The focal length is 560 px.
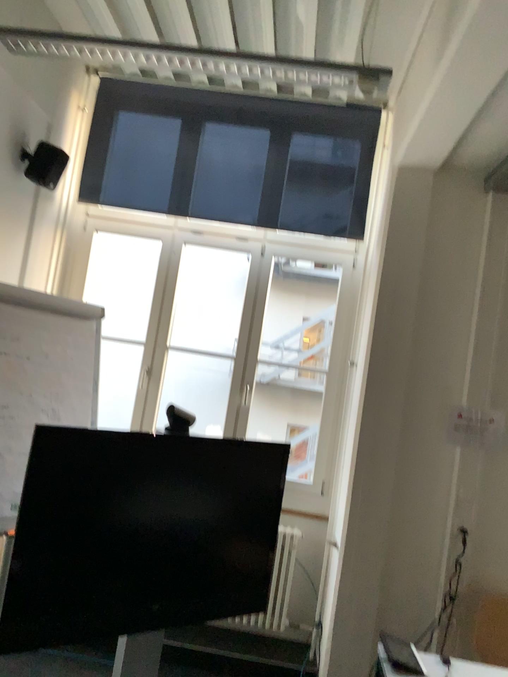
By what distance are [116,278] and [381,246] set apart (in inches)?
87.7

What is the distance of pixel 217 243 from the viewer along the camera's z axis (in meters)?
3.78

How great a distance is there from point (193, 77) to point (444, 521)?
2555mm

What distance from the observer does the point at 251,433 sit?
3707 millimetres

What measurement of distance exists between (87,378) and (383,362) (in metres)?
1.59

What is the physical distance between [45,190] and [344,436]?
2308 mm

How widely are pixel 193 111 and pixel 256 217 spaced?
3.12ft

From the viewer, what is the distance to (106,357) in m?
3.70

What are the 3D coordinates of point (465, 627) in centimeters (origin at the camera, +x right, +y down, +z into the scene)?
(110, 153, 291)

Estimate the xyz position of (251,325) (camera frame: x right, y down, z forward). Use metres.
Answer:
(-0.01, -0.04, 3.73)

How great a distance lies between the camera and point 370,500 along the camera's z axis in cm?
306

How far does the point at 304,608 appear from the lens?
3541 millimetres

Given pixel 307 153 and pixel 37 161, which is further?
pixel 307 153

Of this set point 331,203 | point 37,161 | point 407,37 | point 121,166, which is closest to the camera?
point 407,37

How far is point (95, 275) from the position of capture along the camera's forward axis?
4609mm

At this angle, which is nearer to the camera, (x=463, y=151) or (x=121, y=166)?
(x=463, y=151)

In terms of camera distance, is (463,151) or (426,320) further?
(426,320)

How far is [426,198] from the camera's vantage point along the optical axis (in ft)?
10.5

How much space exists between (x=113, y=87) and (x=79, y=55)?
4.80ft

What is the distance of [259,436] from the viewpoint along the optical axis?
3715 millimetres

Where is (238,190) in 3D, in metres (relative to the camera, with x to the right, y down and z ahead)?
(-0.10, -0.91, 3.64)

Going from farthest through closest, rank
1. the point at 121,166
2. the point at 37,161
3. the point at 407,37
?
1. the point at 121,166
2. the point at 37,161
3. the point at 407,37

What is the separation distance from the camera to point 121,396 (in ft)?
12.1
